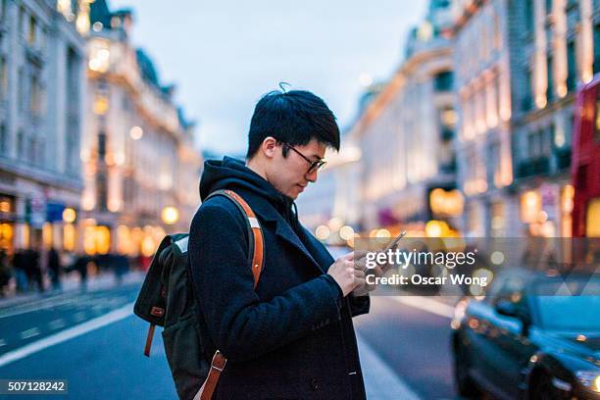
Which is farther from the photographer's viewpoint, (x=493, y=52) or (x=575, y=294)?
(x=493, y=52)

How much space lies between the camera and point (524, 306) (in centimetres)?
741

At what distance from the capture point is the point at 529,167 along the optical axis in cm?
3356

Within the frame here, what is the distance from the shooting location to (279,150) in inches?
105

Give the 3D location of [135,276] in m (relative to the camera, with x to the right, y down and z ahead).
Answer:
(-3.40, 1.59, 17.20)

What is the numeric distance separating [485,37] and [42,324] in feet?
130

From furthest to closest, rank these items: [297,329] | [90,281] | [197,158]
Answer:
1. [197,158]
2. [90,281]
3. [297,329]

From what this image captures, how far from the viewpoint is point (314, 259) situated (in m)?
2.73

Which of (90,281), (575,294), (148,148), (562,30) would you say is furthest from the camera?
(148,148)

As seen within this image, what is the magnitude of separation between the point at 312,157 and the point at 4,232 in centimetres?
955

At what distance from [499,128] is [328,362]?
3800 centimetres

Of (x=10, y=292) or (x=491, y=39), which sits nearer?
(x=10, y=292)

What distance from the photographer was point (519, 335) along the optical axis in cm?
719

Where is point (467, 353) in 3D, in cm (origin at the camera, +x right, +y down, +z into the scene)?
(178, 163, 882)

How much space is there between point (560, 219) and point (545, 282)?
12006 millimetres

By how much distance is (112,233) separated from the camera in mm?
38656

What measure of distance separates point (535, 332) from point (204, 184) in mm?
4839

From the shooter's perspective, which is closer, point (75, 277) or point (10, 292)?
point (10, 292)

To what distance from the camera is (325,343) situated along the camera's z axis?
259cm

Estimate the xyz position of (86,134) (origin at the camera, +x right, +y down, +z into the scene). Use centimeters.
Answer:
(-879, -269, 3422)

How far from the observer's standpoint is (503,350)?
752 centimetres

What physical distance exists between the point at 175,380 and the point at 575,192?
7.12 m

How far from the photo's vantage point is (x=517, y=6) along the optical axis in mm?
30078
